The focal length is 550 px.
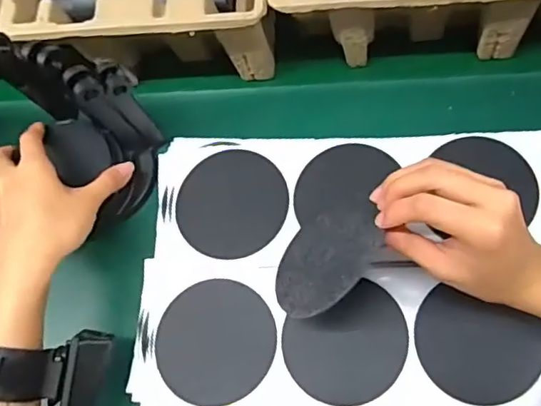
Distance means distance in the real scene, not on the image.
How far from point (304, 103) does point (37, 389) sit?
33.8 cm

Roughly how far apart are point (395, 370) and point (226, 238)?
17.1cm

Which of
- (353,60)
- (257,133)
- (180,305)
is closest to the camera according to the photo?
(180,305)

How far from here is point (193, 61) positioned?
55.9cm

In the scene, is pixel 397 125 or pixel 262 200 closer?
pixel 262 200

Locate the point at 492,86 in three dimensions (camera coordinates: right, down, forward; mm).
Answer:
(201, -106, 479)

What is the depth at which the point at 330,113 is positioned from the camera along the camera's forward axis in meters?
0.549

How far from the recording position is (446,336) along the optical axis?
0.396 meters

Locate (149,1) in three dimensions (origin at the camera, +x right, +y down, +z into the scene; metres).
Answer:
(-0.097, -0.163, 0.460)

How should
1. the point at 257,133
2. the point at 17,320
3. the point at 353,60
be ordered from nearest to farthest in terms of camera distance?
the point at 17,320 < the point at 353,60 < the point at 257,133

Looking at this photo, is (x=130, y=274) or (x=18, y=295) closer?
(x=18, y=295)

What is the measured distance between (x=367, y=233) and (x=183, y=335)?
18.5cm

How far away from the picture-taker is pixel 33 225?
1.351 feet

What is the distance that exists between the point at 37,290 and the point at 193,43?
0.273m

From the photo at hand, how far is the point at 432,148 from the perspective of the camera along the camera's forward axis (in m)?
0.440

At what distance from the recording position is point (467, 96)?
489 mm

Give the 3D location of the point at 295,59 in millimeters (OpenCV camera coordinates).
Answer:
(26, -141, 539)

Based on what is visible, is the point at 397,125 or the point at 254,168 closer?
the point at 254,168

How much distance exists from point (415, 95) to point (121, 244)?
30.2 cm

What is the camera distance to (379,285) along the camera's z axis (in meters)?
0.416

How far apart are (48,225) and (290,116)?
253 mm

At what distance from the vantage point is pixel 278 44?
0.542 m

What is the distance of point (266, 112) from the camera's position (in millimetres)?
558
